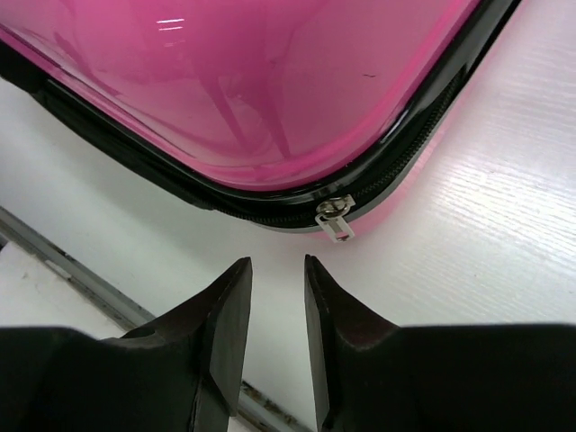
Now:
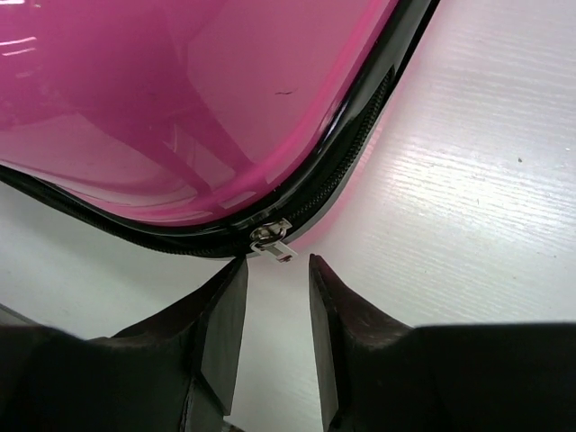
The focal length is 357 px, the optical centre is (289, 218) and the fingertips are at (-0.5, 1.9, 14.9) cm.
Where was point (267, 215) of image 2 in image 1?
[334, 190]
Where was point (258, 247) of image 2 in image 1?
[322, 220]
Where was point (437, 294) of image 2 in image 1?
[485, 299]
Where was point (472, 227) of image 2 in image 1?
[530, 236]
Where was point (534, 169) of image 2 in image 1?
out of view
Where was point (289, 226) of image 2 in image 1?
[353, 203]
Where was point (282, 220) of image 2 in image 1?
[347, 197]
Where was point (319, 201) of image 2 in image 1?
[382, 183]
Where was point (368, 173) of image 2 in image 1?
[425, 174]
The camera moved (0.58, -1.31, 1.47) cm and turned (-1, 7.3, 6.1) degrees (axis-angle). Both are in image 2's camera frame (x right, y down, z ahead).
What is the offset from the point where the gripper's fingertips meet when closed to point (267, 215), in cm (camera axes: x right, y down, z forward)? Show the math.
In image 1: (334, 190)
Lens distortion: small
With the camera's turn undone = (334, 190) rotated by (1, -7.3, -6.1) degrees = (285, 182)
Disparity in y = 182 − 215 = -33 px
Pixels from centre = 182 − 218 = -36 px
Depth = (focal length × move down − pixels from centre × move ahead) ÷ disparity = (357 × (-1.31) − (-36) × 1.47) ÷ (-33) = (-467.67 − (-52.92)) ÷ (-33) = -414.75 ÷ (-33) = 12.6 cm
Right of the camera = (x − centre x) × depth ÷ focal length = (267 − 289) × 12.6 ÷ 357 = -0.8 cm
Down from the camera = (y − centre y) × depth ÷ focal length = (215 − 218) × 12.6 ÷ 357 = -0.1 cm
From the fingertips = (right, down, depth) − fingertips = (-0.8, -0.1, 12.6) − (-0.5, 1.9, 14.9) = (-0.3, -2.0, -2.3) cm
Is that point where the fingertips would close? no
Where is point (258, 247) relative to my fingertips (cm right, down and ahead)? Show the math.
In image 1: (322, 220)
Lens distortion: small
With the camera's turn undone = (322, 220) rotated by (1, -7.3, -6.1) degrees = (276, 213)
Disparity in y = 213 − 247 = -34 px
Pixels from centre = 213 − 218 = -5 px
Depth = (focal length × move down − pixels from centre × move ahead) ÷ disparity = (357 × (-1.31) − (-5) × 1.47) ÷ (-34) = (-467.67 − (-7.35)) ÷ (-34) = -460.32 ÷ (-34) = 13.5 cm
Right of the camera = (x − centre x) × depth ÷ focal length = (258 − 289) × 13.5 ÷ 357 = -1.2 cm
Down from the camera = (y − centre y) × depth ÷ focal length = (247 − 218) × 13.5 ÷ 357 = 1.1 cm
From the fingertips = (right, down, depth) − fingertips = (-1.2, 1.1, 13.5) − (-0.5, 1.9, 14.9) = (-0.7, -0.8, -1.4) cm
Is that point where the fingertips would close? maybe
